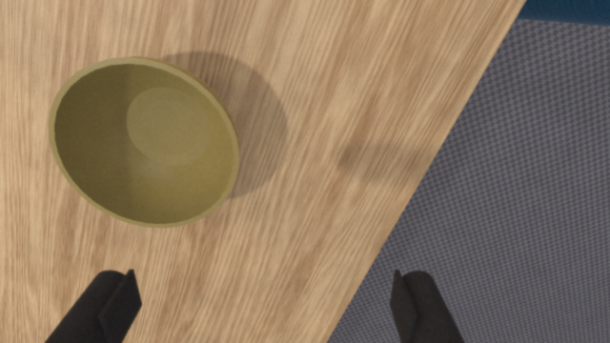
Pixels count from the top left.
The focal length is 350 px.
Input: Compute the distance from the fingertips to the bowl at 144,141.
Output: Distance is 16.4 cm.
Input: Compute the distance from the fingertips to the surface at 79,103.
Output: Distance is 15.9 cm.
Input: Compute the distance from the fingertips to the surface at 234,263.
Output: Distance is 18.7 cm.
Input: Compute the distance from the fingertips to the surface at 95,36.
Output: Distance is 18.7 cm.
